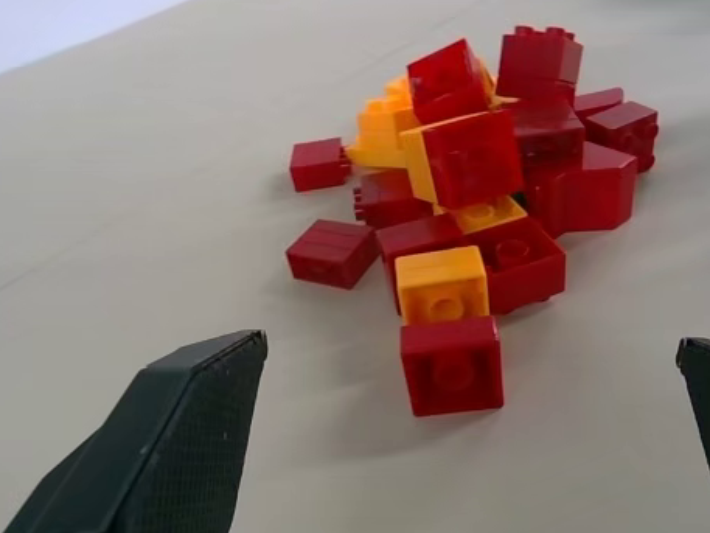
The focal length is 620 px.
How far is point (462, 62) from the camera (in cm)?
25.4
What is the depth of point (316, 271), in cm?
24.6
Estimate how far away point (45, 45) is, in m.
0.606
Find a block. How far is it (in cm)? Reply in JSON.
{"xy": [452, 362], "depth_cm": 18.2}
